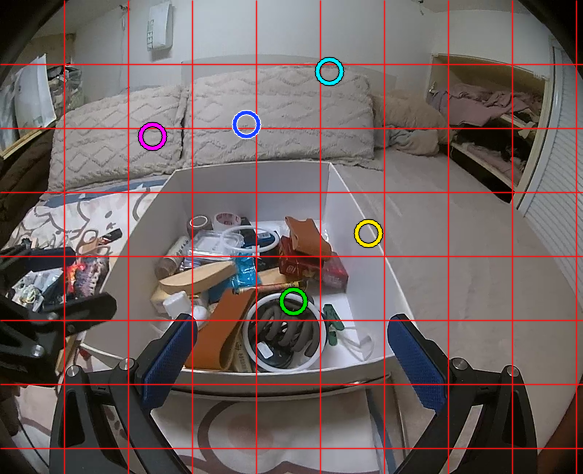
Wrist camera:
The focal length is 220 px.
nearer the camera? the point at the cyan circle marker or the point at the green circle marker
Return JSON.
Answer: {"result": "point at the green circle marker"}
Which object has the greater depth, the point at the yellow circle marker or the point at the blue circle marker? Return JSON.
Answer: {"result": "point at the blue circle marker"}
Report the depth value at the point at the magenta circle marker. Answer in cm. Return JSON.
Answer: {"result_cm": 56.9}
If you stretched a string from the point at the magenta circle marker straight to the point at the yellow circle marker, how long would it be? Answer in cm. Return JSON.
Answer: {"result_cm": 74.5}
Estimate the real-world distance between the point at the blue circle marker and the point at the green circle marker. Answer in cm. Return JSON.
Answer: {"result_cm": 61.4}
